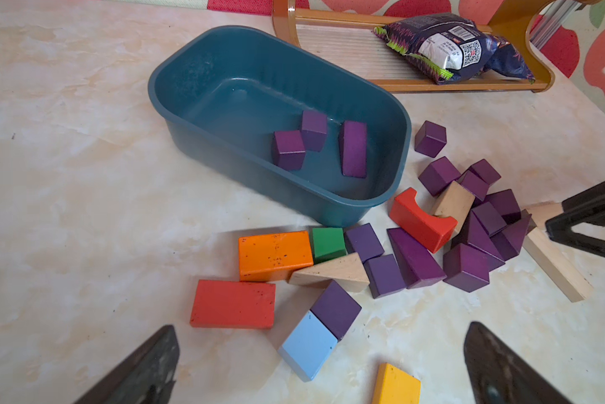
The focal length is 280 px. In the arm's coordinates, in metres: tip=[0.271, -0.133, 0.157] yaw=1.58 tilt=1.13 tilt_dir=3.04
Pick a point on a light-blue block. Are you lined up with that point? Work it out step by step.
Light-blue block: at (307, 347)
Spot straight below the gripper: (273, 374)
Offset right in the picture: about 0.019 m
Offset up in the picture: about 0.013 m
Picture right, in the arm's axes = (cos(yaw), sin(yaw)) = (cos(1.58), sin(1.58)) = (-0.009, 1.000)
Picture up, in the arm's axes = (-sin(yaw), cos(yaw)) = (-1.000, -0.009)
Move = offset right * picture right + offset up * picture up = 0.019 * (-0.009, 1.000) + 0.013 * (-1.000, -0.009) = (-0.013, 0.019) m
Target = tip + move = (0.271, -0.133) + (-0.013, 0.019) = (0.258, -0.114) m
Length of the move = sqrt((-0.013)^2 + 0.019^2) = 0.023 m
Lined up (within 0.02 m)? 0.023 >= 0.02, so no
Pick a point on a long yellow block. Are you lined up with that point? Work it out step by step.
Long yellow block: at (397, 391)
Spot straight below the gripper: (273, 374)
Offset right in the picture: about 0.090 m
Offset up in the picture: about -0.009 m
Picture right, in the arm's axes = (cos(yaw), sin(yaw)) = (cos(1.58), sin(1.58)) = (-0.009, 1.000)
Picture up, in the arm's axes = (-sin(yaw), cos(yaw)) = (-1.000, -0.009)
Move = offset right * picture right + offset up * picture up = 0.090 * (-0.009, 1.000) + (-0.009) * (-1.000, -0.009) = (0.008, 0.090) m
Target = tip + move = (0.271, -0.133) + (0.008, 0.090) = (0.279, -0.043) m
Length of the move = sqrt(0.008^2 + 0.090^2) = 0.090 m
Lined up (within 0.02 m)? 0.090 >= 0.02, so no
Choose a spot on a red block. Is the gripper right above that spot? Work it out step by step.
Red block: at (231, 305)
Spot straight below the gripper: (273, 374)
Offset right in the picture: about -0.037 m
Offset up in the picture: about 0.039 m
Picture right, in the arm's axes = (cos(yaw), sin(yaw)) = (cos(1.58), sin(1.58)) = (-0.009, 1.000)
Picture up, in the arm's axes = (-sin(yaw), cos(yaw)) = (-1.000, -0.009)
Move = offset right * picture right + offset up * picture up = -0.037 * (-0.009, 1.000) + 0.039 * (-1.000, -0.009) = (-0.039, -0.037) m
Target = tip + move = (0.271, -0.133) + (-0.039, -0.037) = (0.232, -0.170) m
Length of the move = sqrt((-0.039)^2 + (-0.037)^2) = 0.054 m
Lined up (within 0.02 m)? 0.054 >= 0.02, so no
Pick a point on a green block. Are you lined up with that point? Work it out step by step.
Green block: at (327, 236)
Spot straight below the gripper: (273, 374)
Offset right in the picture: about 0.039 m
Offset up in the picture: about 0.101 m
Picture right, in the arm's axes = (cos(yaw), sin(yaw)) = (cos(1.58), sin(1.58)) = (-0.009, 1.000)
Picture up, in the arm's axes = (-sin(yaw), cos(yaw)) = (-1.000, -0.009)
Move = offset right * picture right + offset up * picture up = 0.039 * (-0.009, 1.000) + 0.101 * (-1.000, -0.009) = (-0.101, 0.038) m
Target = tip + move = (0.271, -0.133) + (-0.101, 0.038) = (0.170, -0.095) m
Length of the move = sqrt((-0.101)^2 + 0.038^2) = 0.108 m
Lined up (within 0.02 m)? 0.108 >= 0.02, so no
